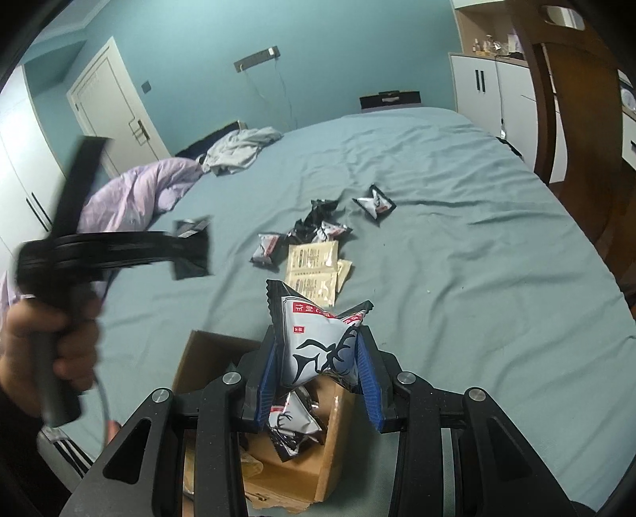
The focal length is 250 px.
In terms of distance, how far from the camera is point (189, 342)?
23.6 centimetres

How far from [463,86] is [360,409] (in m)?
1.911

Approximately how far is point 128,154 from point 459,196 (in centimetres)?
267.1

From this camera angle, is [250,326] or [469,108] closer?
[250,326]

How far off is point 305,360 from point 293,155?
0.696 meters

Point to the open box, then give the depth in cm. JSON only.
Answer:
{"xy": [330, 449], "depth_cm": 14.5}

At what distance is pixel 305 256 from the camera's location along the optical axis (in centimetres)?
35.1

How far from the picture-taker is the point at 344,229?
1.173 feet

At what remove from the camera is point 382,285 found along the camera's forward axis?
0.306m

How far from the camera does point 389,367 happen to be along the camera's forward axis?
82mm

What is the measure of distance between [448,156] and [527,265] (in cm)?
33.2

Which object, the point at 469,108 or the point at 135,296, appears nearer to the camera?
the point at 135,296

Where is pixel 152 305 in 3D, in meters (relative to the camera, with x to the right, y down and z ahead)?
(-0.339, 0.072, 0.416)

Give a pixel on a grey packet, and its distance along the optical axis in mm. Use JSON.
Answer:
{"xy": [318, 342], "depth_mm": 107}

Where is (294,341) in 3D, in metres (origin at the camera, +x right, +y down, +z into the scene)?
(-0.011, 0.032, 0.109)

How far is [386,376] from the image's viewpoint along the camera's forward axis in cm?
7.7

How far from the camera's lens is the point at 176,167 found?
0.752m

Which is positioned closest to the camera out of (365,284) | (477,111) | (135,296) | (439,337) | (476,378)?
(476,378)

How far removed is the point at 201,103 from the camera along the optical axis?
4.729 feet
